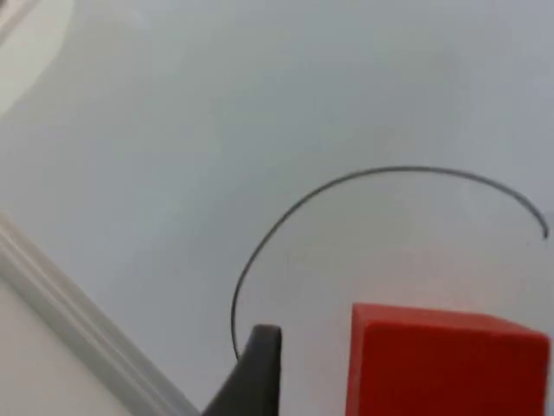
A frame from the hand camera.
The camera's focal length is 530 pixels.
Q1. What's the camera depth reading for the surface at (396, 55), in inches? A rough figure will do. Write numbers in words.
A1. Seven inches

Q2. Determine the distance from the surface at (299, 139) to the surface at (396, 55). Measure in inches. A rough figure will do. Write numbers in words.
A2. Two inches

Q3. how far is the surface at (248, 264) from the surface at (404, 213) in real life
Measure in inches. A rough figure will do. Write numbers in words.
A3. Two inches

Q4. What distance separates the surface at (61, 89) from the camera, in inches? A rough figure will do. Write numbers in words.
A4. Eight inches

